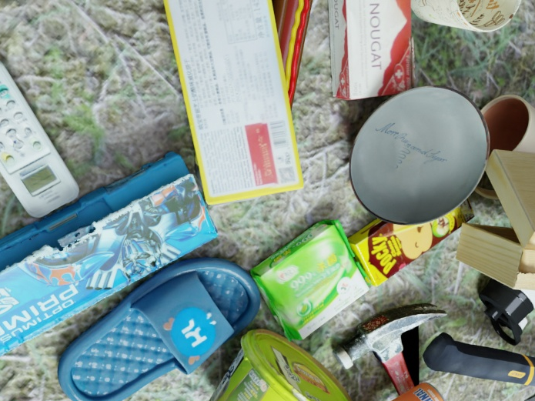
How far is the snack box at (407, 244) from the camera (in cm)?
80.1
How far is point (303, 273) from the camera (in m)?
0.745
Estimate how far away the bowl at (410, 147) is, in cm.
74.4
